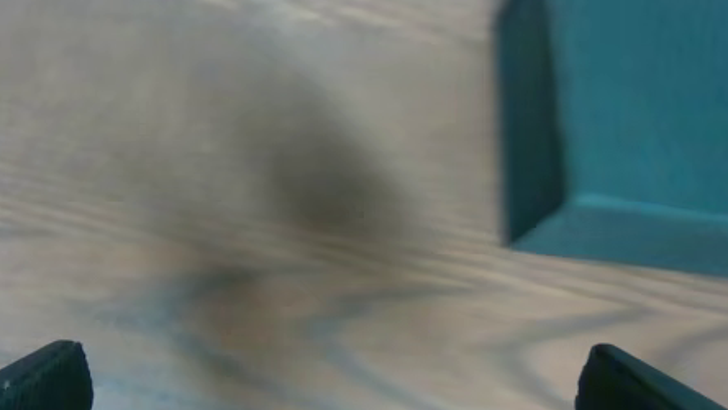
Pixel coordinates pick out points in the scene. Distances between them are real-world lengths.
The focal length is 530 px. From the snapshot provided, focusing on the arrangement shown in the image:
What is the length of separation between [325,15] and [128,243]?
0.691 ft

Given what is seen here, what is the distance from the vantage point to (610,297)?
34.5cm

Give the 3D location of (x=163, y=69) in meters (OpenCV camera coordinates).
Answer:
(-0.133, -0.089, 0.339)

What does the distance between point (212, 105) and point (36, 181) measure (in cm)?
11.3

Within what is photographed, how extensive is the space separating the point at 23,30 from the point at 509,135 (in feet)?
1.07

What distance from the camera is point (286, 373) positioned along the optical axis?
0.945 feet

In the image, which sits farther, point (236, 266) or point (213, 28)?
point (213, 28)

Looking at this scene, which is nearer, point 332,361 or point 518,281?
point 332,361

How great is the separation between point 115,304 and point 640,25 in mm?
342

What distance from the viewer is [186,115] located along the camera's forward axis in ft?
1.08

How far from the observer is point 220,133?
13.02 inches

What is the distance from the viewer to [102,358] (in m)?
0.27

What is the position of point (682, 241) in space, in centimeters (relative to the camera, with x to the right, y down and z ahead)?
(17.7, 2.0, 30.8)

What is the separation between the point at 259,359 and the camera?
0.29 meters

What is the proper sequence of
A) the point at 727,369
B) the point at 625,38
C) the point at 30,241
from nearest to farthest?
the point at 30,241, the point at 625,38, the point at 727,369

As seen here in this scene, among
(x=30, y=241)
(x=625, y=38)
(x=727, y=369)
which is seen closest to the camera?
(x=30, y=241)

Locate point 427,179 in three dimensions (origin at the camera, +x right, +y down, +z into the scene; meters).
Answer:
(0.040, -0.017, 0.349)

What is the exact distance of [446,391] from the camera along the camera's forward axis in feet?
0.99

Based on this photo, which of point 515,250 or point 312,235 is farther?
point 515,250

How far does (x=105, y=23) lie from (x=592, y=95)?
30.8 centimetres

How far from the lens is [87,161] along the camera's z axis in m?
0.31

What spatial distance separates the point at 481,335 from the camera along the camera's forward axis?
31.9 centimetres

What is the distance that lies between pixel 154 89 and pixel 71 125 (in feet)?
0.18
